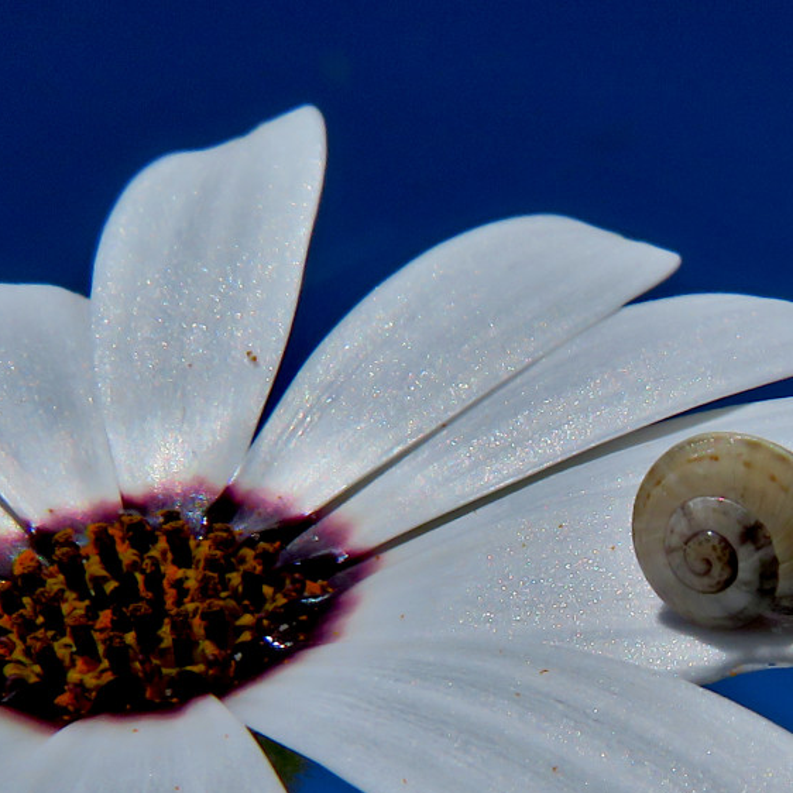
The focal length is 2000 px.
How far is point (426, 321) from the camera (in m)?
0.07
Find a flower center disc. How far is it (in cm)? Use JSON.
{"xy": [127, 618], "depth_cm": 6.8}
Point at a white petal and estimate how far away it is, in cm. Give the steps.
Position in the image: (440, 347)
Endpoints: (241, 483), (610, 233)
Span in pixels = √((610 − 241)² + (483 − 233)²) = 446 px
Actual span ≈ 1.6 cm
Distance = focal length × actual span / span in pixels = 2000 × 1.6 / 446 = 7.2 cm
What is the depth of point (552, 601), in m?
0.06
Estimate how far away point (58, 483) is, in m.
0.07
